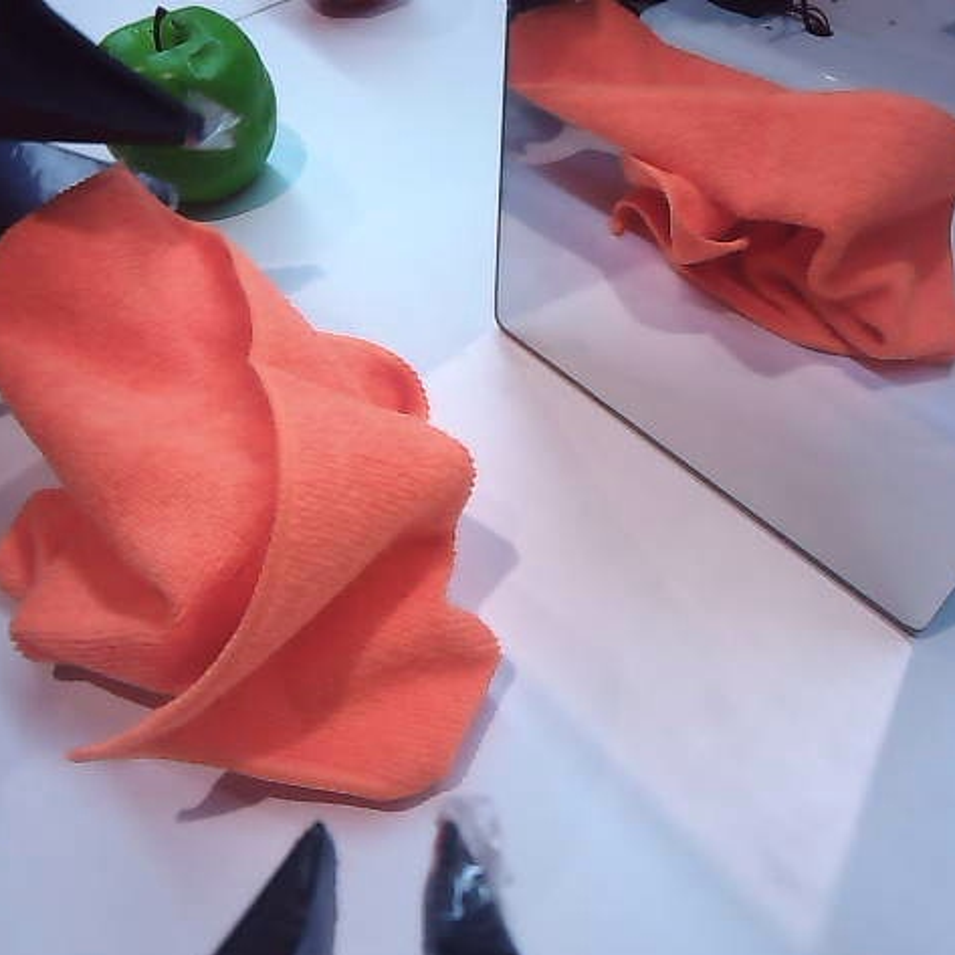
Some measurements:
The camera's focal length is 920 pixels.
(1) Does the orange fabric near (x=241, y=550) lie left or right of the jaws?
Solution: left
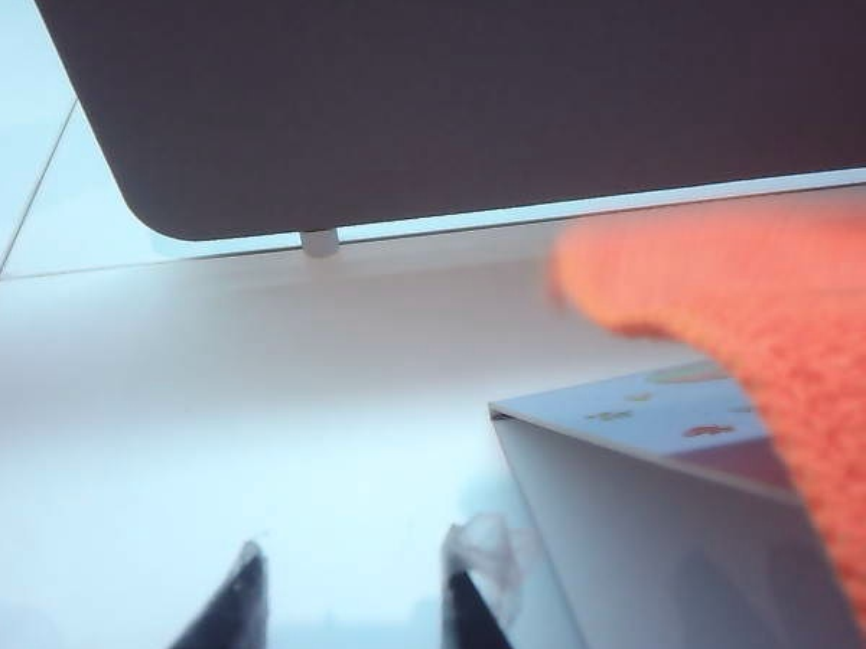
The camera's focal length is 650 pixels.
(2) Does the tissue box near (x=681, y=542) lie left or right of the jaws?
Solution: right
